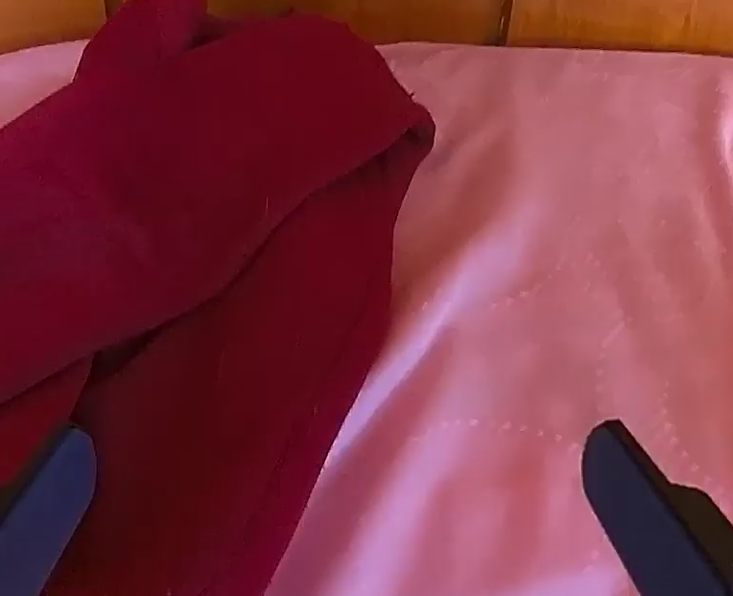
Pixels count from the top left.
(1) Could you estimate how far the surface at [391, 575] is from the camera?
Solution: 7.1 in
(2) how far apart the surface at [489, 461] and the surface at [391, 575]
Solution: 2.2 in
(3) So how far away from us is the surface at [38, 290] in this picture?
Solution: 7.8 in
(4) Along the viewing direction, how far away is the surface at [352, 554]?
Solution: 7.2 in
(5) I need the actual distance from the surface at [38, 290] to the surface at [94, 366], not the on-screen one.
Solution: 1.4 in
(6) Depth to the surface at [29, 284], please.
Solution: 7.7 in
